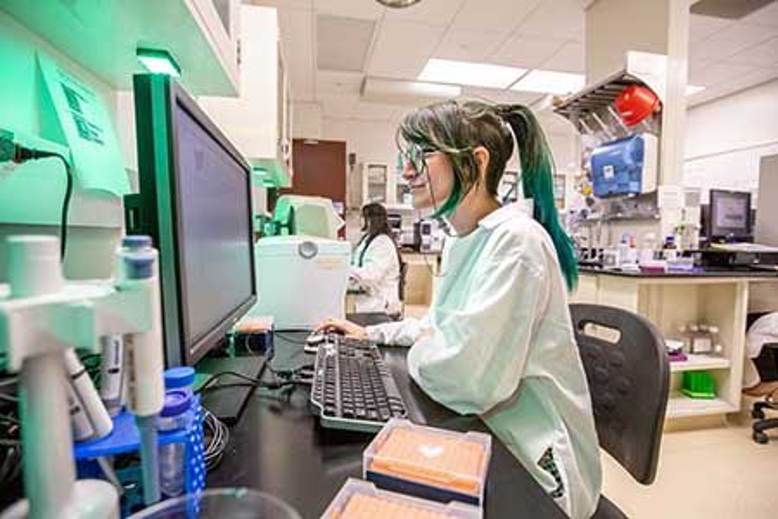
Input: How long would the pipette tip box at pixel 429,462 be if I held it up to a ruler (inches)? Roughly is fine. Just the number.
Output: 5
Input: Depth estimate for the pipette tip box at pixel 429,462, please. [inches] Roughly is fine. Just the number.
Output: 21
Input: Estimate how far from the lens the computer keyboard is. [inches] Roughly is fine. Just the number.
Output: 30
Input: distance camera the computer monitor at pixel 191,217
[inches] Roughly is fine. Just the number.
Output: 27
